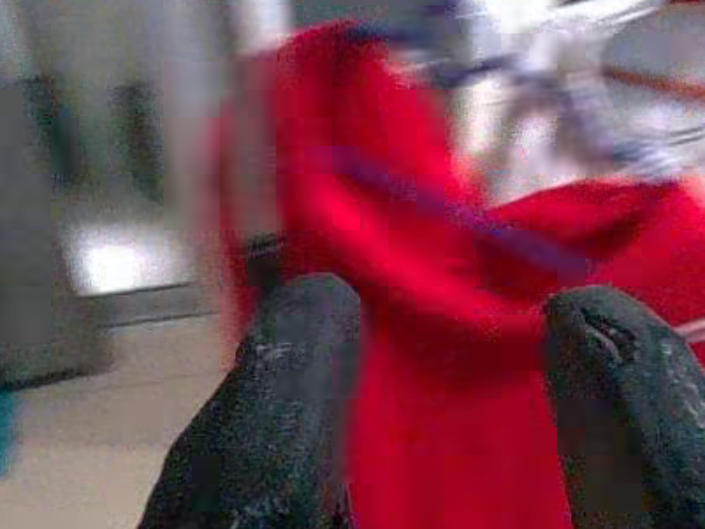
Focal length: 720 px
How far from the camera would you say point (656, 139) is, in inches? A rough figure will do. 18 inches
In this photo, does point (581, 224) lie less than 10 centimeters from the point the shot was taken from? no
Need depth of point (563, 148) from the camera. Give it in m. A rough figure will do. 0.45 meters
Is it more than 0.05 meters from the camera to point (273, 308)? yes
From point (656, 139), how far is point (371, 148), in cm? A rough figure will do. 20 centimeters
